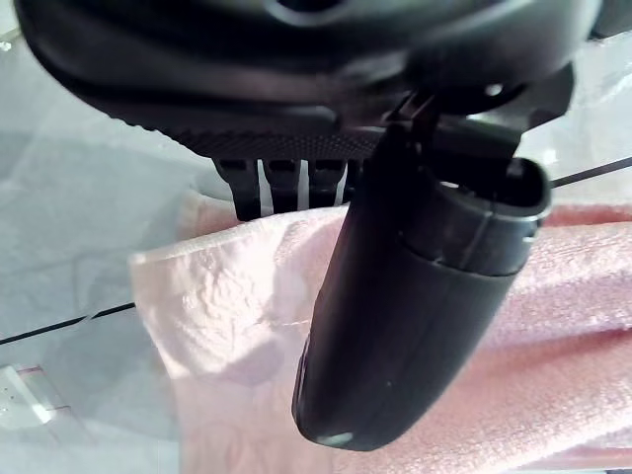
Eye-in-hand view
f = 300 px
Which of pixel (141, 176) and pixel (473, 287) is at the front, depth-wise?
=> Pixel (473, 287).
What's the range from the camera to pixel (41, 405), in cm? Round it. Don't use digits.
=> Thirty-six centimetres.
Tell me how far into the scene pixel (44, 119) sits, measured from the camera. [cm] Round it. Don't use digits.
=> Twenty-three centimetres.
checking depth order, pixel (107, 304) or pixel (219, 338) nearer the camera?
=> Pixel (219, 338).
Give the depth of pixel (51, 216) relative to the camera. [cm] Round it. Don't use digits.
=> Twenty-six centimetres.
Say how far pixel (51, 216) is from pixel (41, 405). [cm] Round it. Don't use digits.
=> Twenty-six centimetres.
